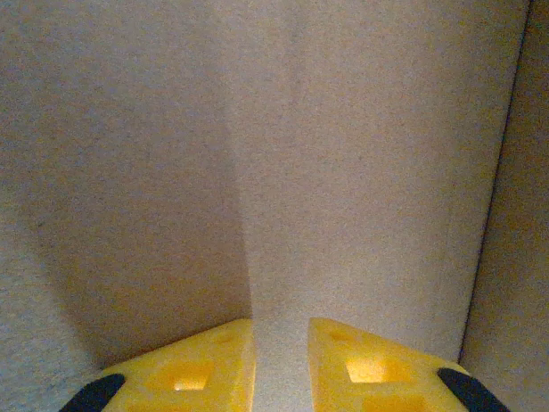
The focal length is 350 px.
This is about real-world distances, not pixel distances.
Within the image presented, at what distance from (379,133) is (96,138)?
0.083m

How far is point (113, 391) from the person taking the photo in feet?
0.193

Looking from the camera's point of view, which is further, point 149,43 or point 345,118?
point 345,118

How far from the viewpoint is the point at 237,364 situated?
0.223 feet

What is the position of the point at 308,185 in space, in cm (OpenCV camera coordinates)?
(1.0, -0.6, 9.8)

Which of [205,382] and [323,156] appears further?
[323,156]

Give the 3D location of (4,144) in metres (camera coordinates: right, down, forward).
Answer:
(-0.041, -0.009, 0.053)

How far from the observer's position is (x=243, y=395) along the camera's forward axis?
0.074m

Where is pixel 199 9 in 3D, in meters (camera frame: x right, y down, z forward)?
(-0.015, -0.039, 0.068)

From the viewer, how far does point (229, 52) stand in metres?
0.074

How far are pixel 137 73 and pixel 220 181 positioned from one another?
2.8 cm

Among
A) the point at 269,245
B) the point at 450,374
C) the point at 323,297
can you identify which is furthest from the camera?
the point at 323,297

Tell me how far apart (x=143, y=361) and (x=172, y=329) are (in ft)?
0.038

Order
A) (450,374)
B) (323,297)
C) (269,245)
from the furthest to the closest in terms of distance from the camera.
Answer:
1. (323,297)
2. (269,245)
3. (450,374)

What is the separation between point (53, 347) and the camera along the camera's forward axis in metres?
0.064

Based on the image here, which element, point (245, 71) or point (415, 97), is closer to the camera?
point (245, 71)

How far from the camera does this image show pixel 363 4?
0.094 meters

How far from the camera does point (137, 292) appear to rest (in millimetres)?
72

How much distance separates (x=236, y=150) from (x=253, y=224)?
19 millimetres

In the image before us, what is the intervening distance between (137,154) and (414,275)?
128mm

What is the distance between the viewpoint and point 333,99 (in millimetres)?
96

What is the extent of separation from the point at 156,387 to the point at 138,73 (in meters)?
0.056

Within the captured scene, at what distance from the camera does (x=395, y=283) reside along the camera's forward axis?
5.61 inches
